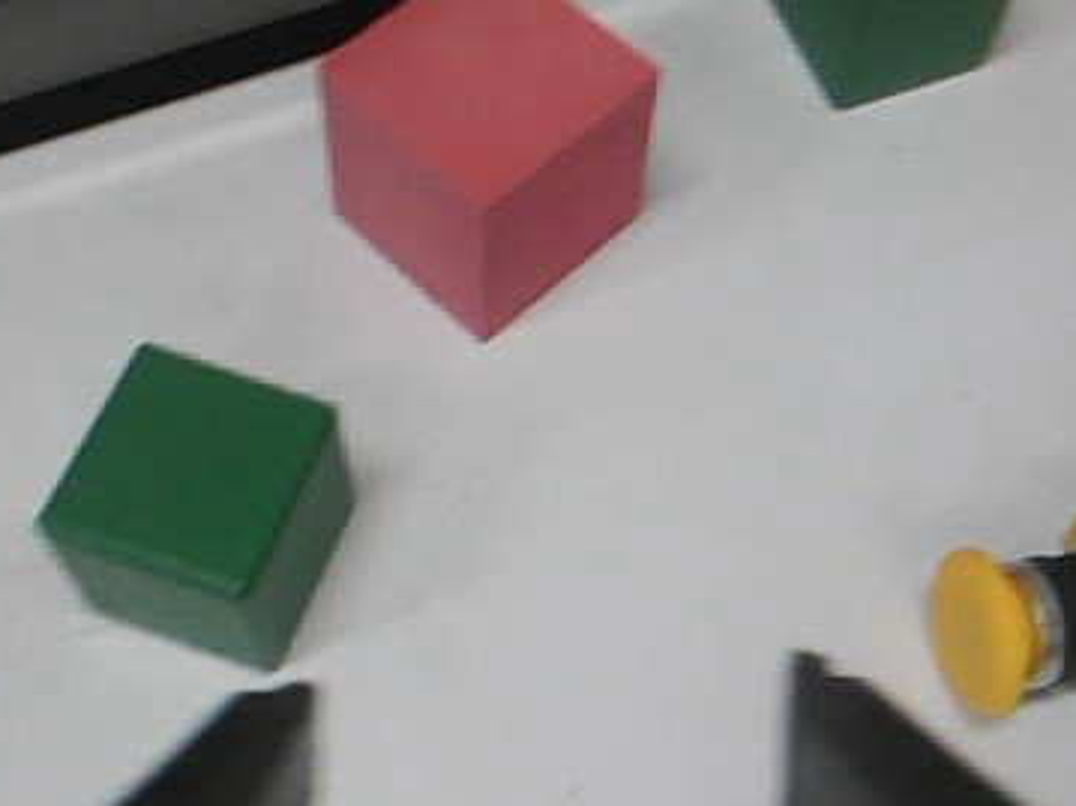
Is the green cube @ column 193, row 516's width bigger than 11 cm?
a: No
b: Yes

a

